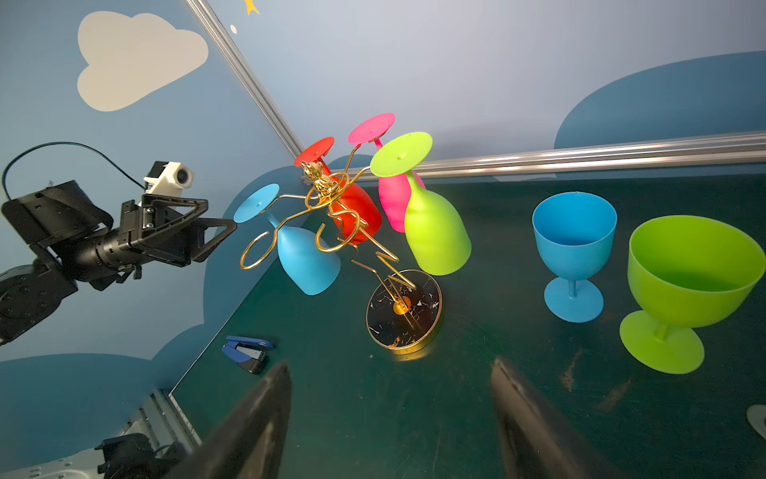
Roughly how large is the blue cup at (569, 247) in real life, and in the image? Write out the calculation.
Physical size ≈ 18.3 cm
Edge pixels: (559, 317), (578, 192)
Size in the image = √((578 - 559)² + (317 - 192)²) = 126 px
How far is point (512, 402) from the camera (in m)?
0.080
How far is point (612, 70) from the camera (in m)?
0.425
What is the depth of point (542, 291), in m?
0.439
